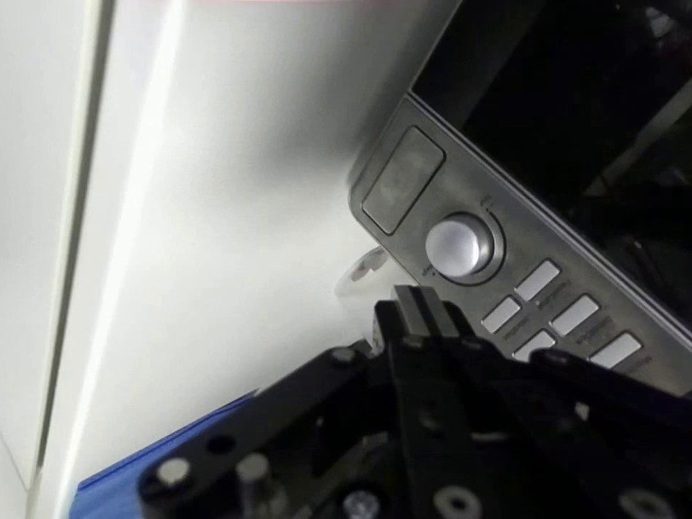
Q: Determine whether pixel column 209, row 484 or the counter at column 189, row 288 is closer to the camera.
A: pixel column 209, row 484
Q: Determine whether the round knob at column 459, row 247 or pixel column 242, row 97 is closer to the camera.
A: pixel column 242, row 97
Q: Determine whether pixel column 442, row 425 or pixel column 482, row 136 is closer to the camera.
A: pixel column 442, row 425
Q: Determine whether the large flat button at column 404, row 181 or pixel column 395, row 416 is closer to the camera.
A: pixel column 395, row 416
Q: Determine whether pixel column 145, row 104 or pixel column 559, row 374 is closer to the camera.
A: pixel column 559, row 374
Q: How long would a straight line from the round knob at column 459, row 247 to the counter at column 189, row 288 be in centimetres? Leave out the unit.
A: 16.2
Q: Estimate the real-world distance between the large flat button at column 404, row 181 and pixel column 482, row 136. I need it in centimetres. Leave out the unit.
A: 5.0
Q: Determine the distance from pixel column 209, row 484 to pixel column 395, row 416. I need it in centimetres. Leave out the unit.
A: 5.4
